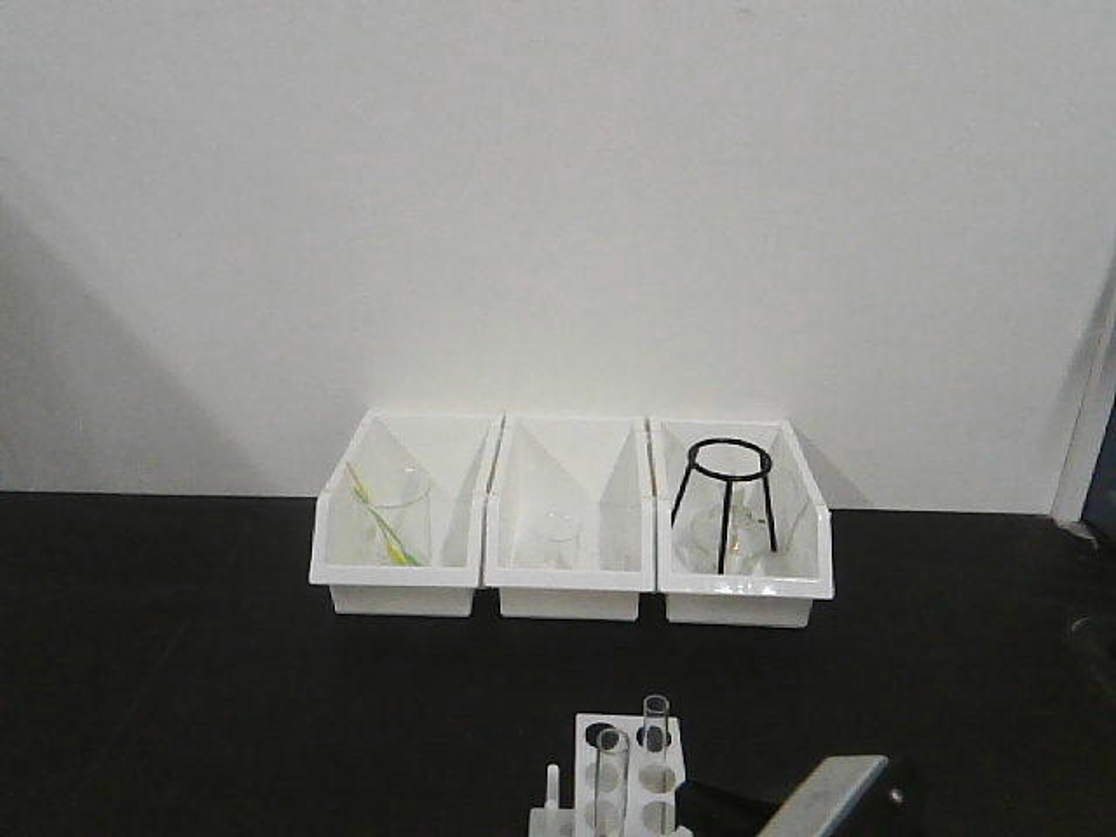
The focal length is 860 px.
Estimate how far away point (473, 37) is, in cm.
80.8
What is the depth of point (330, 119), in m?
0.841
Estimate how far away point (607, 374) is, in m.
0.938
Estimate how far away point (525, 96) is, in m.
0.823
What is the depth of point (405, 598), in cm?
80.4
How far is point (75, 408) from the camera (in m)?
0.980
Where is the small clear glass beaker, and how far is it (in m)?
(557, 534), 0.926 m
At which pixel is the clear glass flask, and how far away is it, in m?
(743, 551), 0.890 m
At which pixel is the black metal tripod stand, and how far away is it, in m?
(766, 457), 0.939 m
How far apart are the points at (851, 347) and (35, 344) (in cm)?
89.2
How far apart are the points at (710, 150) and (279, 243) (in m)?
0.449
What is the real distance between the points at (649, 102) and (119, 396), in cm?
66.8
